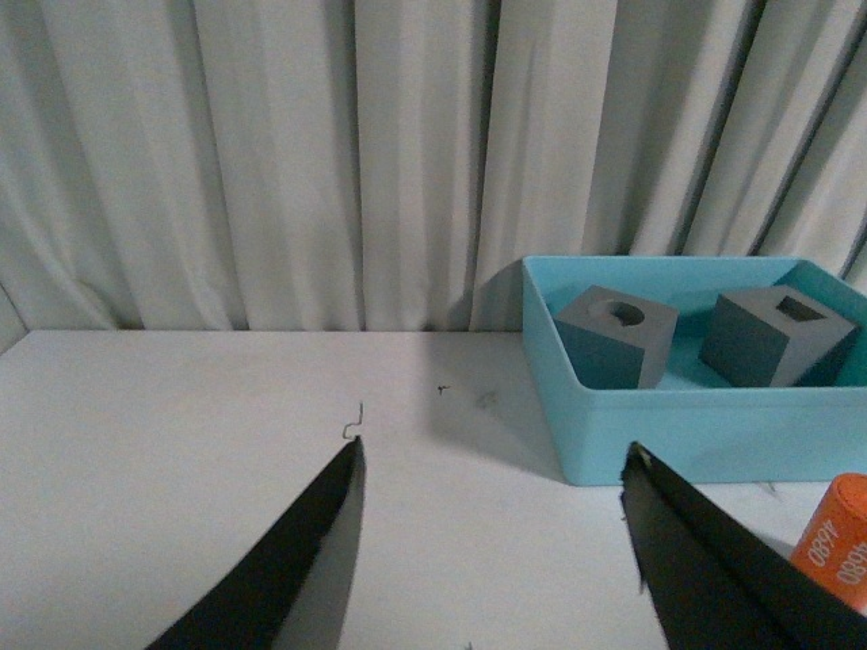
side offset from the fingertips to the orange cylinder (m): right by 0.238
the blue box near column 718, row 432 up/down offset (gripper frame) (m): down by 0.195
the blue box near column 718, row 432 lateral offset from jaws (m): right by 0.204
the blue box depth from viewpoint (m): 0.400
